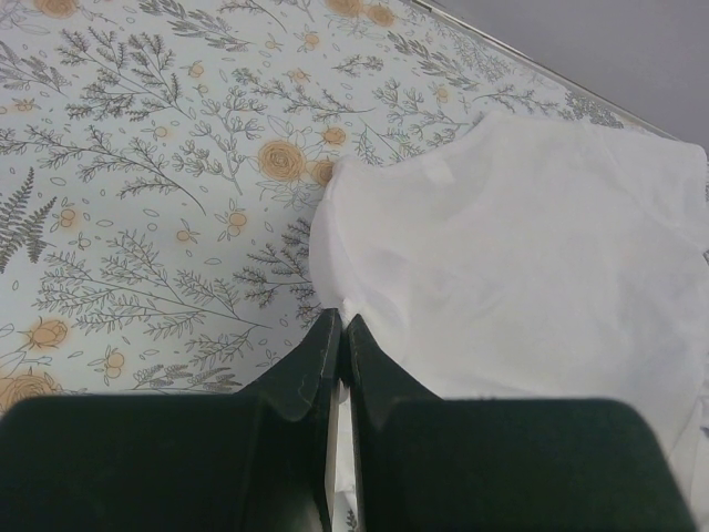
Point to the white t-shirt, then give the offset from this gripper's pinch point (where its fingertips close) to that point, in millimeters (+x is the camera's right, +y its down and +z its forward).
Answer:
(520, 255), offset (163, -32, 252)

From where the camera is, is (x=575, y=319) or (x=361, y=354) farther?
(x=575, y=319)

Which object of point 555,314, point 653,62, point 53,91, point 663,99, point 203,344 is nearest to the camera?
point 203,344

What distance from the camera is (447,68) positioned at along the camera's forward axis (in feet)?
1.472

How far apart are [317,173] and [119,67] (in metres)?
0.181

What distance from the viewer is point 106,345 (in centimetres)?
28.5

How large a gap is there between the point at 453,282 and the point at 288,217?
0.490 feet

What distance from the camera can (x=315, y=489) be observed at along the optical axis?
0.204 feet

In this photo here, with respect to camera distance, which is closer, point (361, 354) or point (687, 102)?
point (361, 354)

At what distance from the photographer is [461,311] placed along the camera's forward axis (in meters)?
0.366

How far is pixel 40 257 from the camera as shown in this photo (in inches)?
11.41

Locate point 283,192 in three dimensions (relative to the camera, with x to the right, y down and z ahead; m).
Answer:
(-0.051, -0.063, 0.354)

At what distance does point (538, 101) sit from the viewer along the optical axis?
47.2 cm

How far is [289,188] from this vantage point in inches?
14.04

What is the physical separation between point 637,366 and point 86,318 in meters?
0.462

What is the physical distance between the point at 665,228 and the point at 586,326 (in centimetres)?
17.3

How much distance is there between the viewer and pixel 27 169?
1.000ft

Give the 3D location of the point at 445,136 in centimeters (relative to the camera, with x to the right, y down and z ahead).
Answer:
(9.7, -12.9, 42.0)
